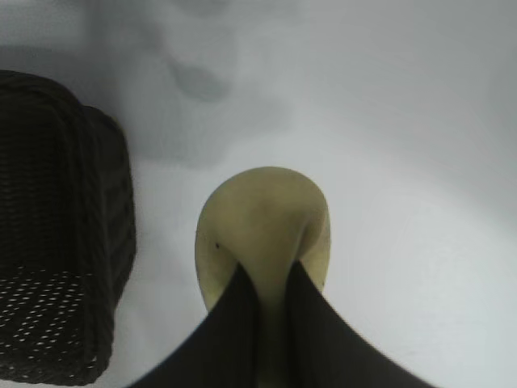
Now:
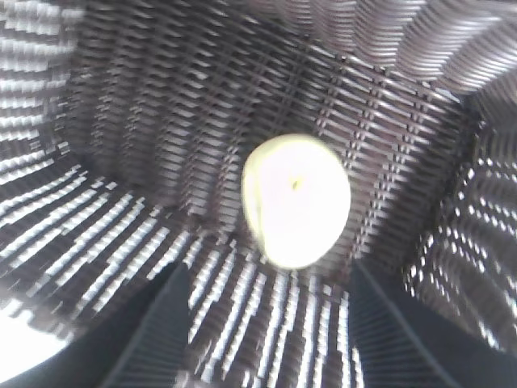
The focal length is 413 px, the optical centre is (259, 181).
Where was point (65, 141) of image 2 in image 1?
out of view
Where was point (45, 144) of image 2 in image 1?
out of view
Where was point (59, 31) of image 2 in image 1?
out of view
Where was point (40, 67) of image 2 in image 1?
out of view
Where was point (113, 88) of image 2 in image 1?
out of view
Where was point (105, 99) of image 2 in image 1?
out of view
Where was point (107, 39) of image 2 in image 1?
out of view
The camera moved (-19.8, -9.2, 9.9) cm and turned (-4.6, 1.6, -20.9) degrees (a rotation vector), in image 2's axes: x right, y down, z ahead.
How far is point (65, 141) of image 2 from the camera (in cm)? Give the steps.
Same point in image 1: out of view, so can't triangulate
Depth ≈ 27.6 cm
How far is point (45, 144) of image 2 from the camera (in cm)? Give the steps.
Same point in image 1: out of view, so can't triangulate
Depth ≈ 27.0 cm
